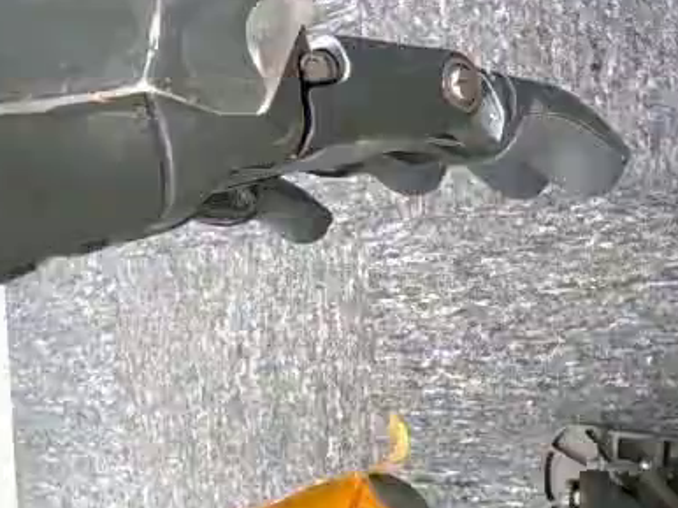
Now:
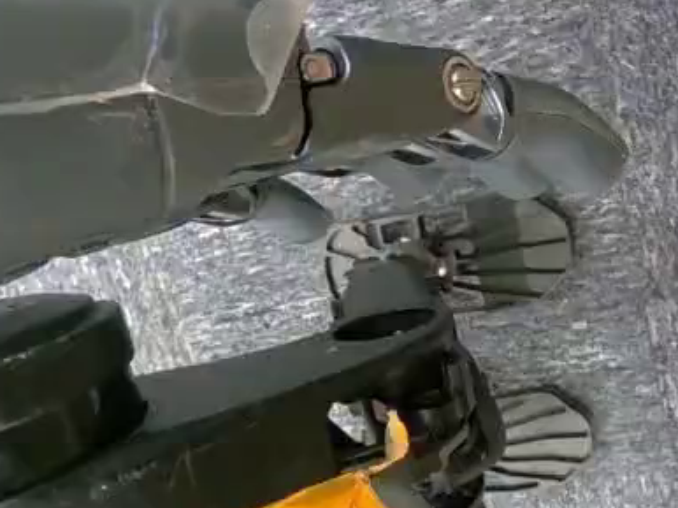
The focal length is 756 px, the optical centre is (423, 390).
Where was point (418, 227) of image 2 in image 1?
[662, 453]
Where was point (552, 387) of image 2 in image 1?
out of view
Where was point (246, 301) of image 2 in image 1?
[451, 468]
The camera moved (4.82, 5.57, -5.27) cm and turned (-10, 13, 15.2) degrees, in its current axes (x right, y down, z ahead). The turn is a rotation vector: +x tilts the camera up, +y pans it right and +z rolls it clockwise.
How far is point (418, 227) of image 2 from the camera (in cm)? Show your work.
Same point in image 1: (662, 453)
Lens distortion: small
With the camera's turn undone = (662, 453) rotated by (10, -13, -15.2) degrees = (476, 281)
Shift in x = 476 - 418 = 58 px
Pixels from centre = 476 - 423 = 53 px
Depth = (focal length * move right - pixels from centre * move ahead) / shift = (756 * 4.82 - 53 * (-5.27)) / 58 = (3643.92 - (-279.31)) / 58 = 3923.23 / 58 = 67.6 cm
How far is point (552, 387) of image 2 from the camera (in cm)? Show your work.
Same point in image 1: out of view, so can't triangulate
Estimated depth ~ 70.4 cm
